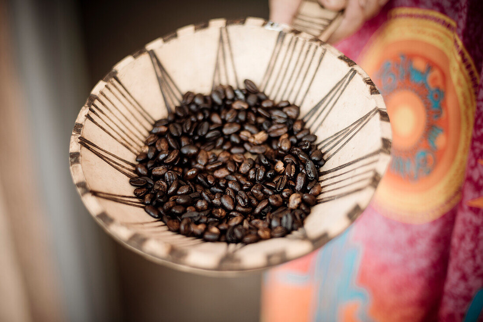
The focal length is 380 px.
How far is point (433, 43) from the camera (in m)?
0.297
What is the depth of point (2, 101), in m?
0.310
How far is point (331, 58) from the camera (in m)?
0.231
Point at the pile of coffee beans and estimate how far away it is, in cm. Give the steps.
Location: (229, 166)
Opposite edges: (136, 171), (323, 162)
Size in the image = sqrt((323 - 136)^2 + (171 - 162)^2) = 187 px
Physical size ≈ 12.0 cm
Distance = focal length * physical size / size in the image = 380 * 12.0 / 187 = 24.4 cm
